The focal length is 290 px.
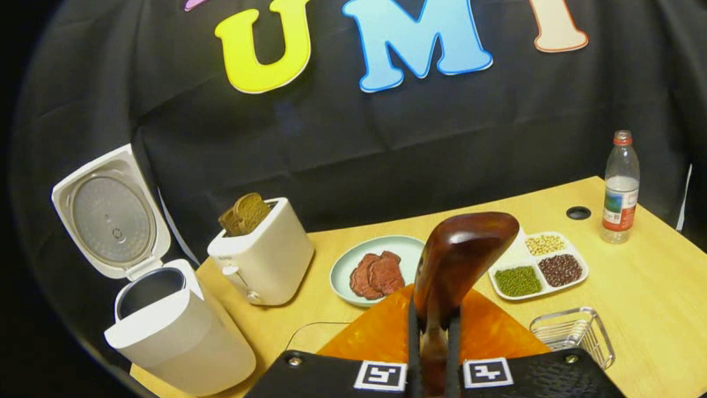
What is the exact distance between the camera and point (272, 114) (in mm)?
771

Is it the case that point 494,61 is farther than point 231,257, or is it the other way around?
point 494,61

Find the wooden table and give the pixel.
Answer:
[684, 302]

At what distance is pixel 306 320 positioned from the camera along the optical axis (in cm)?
49.3

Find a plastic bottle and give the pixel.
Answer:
(621, 187)

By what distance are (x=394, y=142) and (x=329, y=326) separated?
20.76 inches

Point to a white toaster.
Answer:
[263,258]

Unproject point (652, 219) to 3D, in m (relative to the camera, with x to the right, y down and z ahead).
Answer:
(0.582, 0.077, 0.328)

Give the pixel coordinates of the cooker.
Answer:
[173, 328]

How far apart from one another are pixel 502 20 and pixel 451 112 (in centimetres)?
32.1

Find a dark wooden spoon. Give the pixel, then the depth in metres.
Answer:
(464, 249), 0.078 metres

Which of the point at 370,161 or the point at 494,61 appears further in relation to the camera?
the point at 370,161

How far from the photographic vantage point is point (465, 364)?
69mm

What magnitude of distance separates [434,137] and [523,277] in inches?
18.09

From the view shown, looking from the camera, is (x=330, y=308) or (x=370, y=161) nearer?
(x=330, y=308)

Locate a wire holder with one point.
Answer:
(574, 333)

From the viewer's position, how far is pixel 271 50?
2.288ft

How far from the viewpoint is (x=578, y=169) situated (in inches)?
24.58

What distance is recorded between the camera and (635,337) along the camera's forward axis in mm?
186

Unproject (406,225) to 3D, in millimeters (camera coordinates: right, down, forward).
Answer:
(131, 78, 705)

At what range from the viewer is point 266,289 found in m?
0.516

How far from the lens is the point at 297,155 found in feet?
2.655

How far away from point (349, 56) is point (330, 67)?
59 millimetres
